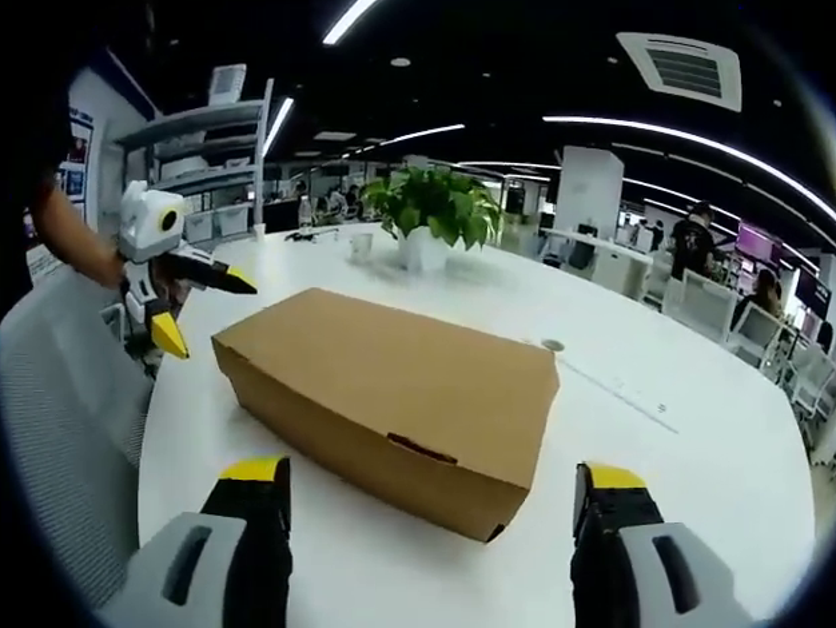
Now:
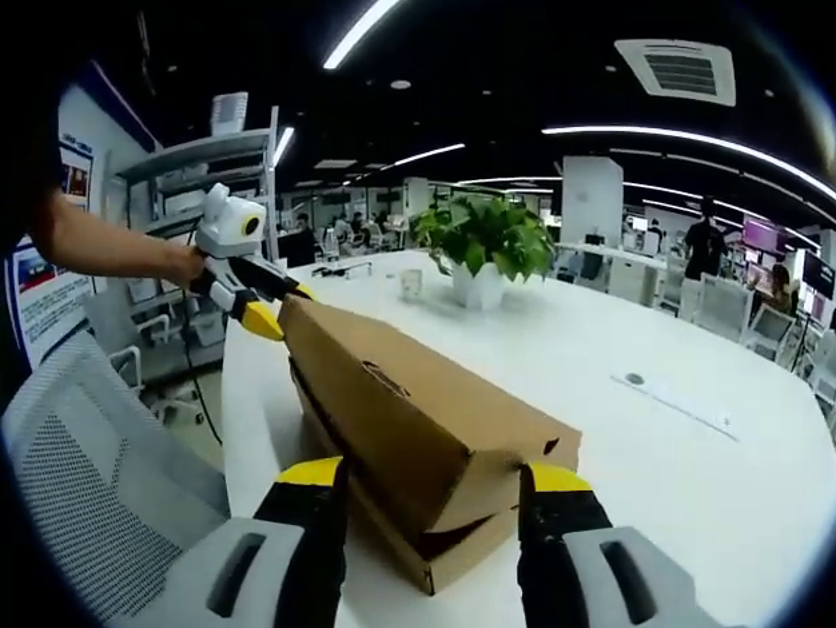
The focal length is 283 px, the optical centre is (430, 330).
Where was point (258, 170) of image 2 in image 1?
[254, 139]
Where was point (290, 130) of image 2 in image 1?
[290, 101]
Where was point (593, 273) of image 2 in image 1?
[583, 263]
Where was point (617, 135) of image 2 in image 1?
[619, 130]
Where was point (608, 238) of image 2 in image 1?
[601, 230]
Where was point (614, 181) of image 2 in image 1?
[614, 175]
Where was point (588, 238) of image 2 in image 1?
[580, 228]
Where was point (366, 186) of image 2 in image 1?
[365, 160]
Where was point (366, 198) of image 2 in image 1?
[365, 172]
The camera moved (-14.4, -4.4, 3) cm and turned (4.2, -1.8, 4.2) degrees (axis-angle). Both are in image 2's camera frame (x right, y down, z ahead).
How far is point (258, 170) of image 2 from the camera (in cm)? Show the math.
Match in image 1: (254, 139)
Lens distortion: too large to triangulate
Estimated depth ≈ 242.5 cm
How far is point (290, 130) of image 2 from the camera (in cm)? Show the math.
Match in image 1: (290, 101)
Lens distortion: too large to triangulate
Estimated depth ≈ 288.6 cm
